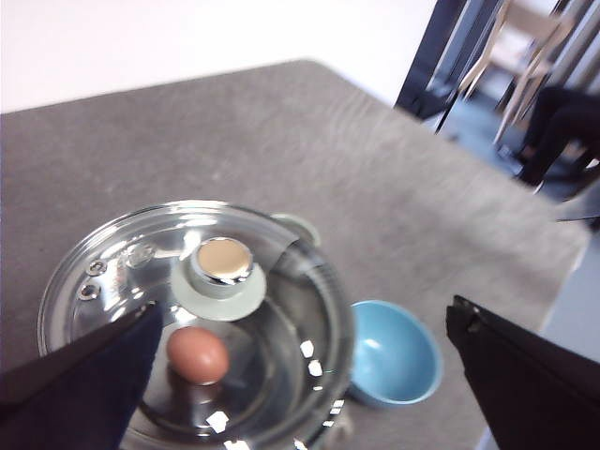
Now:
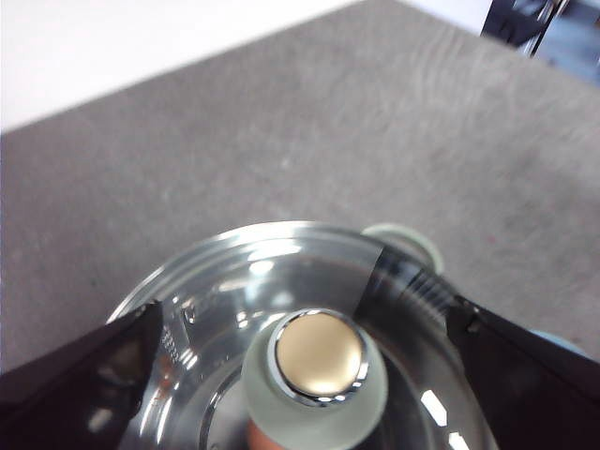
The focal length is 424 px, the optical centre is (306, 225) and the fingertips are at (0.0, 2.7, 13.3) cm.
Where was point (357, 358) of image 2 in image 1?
[245, 267]
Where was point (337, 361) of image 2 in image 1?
[233, 266]
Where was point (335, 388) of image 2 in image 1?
[230, 277]
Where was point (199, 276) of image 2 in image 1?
[143, 231]
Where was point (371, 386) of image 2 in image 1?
[254, 288]
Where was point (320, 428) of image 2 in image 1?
[220, 305]
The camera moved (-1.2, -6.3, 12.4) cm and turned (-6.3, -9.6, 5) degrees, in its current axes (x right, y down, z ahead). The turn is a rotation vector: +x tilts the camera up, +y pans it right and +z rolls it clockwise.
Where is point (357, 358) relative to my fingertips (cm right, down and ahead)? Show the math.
Same point in image 1: (245, 267)
Lens distortion: small
With the camera's turn undone = (245, 267) rotated by (6.3, 9.6, -5) degrees = (318, 222)
Parallax in y = 222 − 358 = -136 px
Pixels from centre = 222 − 225 = -3 px
Depth = (focal length × move down − pixels from centre × move ahead) / parallax = (424 × (-6.3) − (-3) × 12.4) / (-136) = (-2671.2 − (-37.2)) / (-136) = -2634 / (-136) = 19.4 cm
Right of the camera = (x − centre x) × depth / focal length = (357 − 306) × 19.4 / 424 = 2.3 cm
Down from the camera = (y − centre y) × depth / focal length = (358 − 225) × 19.4 / 424 = 6.1 cm
From the fingertips = (right, down, depth) − fingertips = (2.3, 6.1, 19.4) − (0.0, 2.7, 13.3) = (2.3, 3.4, 6.1) cm
Would closing now pinch that exact spot? no
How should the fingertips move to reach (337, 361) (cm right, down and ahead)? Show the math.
Same point in image 1: (233, 266)
Lens distortion: small
With the camera's turn undone = (233, 266) rotated by (6.3, 9.6, -5) degrees = (307, 222)
Parallax in y = 222 − 361 = -139 px
Pixels from centre = 222 − 225 = -3 px
Depth = (focal length × move down − pixels from centre × move ahead) / parallax = (424 × (-6.3) − (-3) × 12.4) / (-139) = (-2671.2 − (-37.2)) / (-139) = -2634 / (-139) = 18.9 cm
Right of the camera = (x − centre x) × depth / focal length = (337 − 306) × 18.9 / 424 = 1.4 cm
Down from the camera = (y − centre y) × depth / focal length = (361 − 225) × 18.9 / 424 = 6.1 cm
From the fingertips = (right, down, depth) − fingertips = (1.4, 6.1, 18.9) − (0.0, 2.7, 13.3) = (1.4, 3.4, 5.6) cm
Would closing now pinch that exact spot? no
